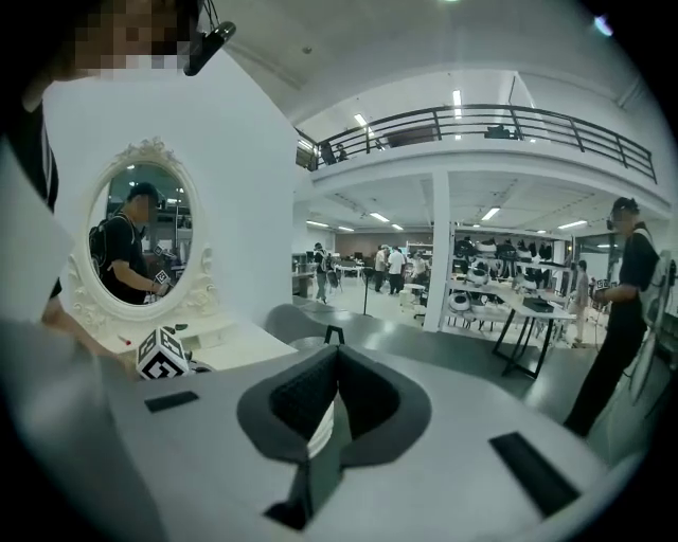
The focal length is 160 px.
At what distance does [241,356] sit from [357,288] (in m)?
5.29

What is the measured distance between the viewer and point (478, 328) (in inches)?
89.39

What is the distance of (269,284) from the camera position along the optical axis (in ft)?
3.06

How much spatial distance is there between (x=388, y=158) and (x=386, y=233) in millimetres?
3479

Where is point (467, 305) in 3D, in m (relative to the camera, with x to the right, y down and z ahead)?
(1.863, 0.537, 1.935)

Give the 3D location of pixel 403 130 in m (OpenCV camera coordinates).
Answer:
(1.095, -2.381, 2.145)

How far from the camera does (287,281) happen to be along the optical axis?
3.484ft

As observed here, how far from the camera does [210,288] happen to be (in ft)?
2.01

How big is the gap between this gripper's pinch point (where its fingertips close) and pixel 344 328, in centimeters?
243.4

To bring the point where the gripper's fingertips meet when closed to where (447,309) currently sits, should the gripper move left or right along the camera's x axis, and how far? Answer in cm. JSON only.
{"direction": "right", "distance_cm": 165.0}

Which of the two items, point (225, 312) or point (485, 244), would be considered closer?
point (225, 312)

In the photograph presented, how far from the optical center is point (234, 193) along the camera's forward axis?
26.58 inches

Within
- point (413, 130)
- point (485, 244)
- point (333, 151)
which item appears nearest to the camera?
point (485, 244)

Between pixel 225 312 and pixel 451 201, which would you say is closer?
pixel 225 312

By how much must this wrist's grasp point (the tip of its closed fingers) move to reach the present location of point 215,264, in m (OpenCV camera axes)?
(-0.566, -0.074, 0.526)

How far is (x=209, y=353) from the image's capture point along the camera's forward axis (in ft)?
1.63

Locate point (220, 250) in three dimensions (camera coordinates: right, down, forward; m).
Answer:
(-0.558, -0.086, 0.651)

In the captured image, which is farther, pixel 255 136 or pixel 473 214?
pixel 473 214

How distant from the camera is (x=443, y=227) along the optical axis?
1.94 metres

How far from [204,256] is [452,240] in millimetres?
2564

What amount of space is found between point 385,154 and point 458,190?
1744 millimetres

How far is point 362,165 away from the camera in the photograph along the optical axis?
243.1 cm

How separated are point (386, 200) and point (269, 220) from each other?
3.81 metres

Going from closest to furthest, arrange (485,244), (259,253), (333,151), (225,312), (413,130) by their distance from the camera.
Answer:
1. (225,312)
2. (259,253)
3. (485,244)
4. (413,130)
5. (333,151)

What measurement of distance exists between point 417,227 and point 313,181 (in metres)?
3.87

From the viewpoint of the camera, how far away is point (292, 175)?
1.00m

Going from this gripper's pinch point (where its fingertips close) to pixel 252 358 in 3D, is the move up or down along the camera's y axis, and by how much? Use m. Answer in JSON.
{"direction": "down", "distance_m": 0.296}
